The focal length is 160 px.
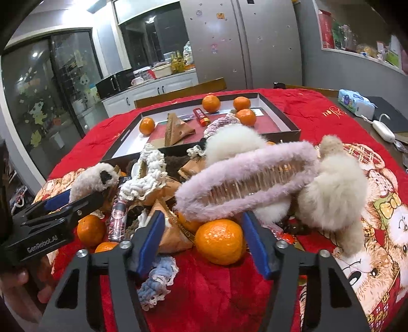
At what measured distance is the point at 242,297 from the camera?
0.304ft

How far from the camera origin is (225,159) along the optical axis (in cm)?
12.7

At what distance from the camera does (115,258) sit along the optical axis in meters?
0.060

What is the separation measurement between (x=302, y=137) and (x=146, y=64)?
2.289 metres

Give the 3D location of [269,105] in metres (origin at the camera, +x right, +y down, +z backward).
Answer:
(0.138, -0.140, -0.282)

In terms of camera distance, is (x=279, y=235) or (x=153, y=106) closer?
(x=279, y=235)

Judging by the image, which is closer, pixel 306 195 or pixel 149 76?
pixel 306 195

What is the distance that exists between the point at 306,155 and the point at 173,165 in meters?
0.143

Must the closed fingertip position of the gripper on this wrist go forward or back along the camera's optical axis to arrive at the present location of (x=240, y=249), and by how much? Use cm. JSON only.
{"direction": "back", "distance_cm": 2.4}

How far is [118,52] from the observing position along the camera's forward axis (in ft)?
4.854

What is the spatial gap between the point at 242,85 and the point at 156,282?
52.72 inches

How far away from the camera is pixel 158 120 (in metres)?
0.385

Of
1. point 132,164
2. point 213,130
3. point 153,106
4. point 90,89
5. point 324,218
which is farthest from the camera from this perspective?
point 90,89

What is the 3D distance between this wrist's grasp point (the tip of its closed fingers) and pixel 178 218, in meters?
0.032

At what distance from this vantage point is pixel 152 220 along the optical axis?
0.326 ft

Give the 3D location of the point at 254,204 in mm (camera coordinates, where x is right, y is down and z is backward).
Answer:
(40, 24, -118)

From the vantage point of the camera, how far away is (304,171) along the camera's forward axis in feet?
0.349

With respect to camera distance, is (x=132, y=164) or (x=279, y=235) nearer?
(x=279, y=235)

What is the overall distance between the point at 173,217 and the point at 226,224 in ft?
0.187

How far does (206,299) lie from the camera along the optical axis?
0.096 metres

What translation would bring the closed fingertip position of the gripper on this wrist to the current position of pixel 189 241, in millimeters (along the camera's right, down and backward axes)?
(-14, 27, -7)

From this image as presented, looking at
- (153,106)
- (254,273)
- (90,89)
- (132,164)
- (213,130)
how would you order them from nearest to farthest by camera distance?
(254,273), (132,164), (213,130), (153,106), (90,89)

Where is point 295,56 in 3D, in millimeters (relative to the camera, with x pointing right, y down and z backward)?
(744, -945, -841)

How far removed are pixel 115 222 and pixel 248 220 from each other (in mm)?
127

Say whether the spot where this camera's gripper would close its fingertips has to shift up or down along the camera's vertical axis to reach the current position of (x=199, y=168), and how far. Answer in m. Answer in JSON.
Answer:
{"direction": "up", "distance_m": 0.042}

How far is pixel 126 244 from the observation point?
0.073 m

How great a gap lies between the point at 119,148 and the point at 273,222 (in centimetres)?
29.4
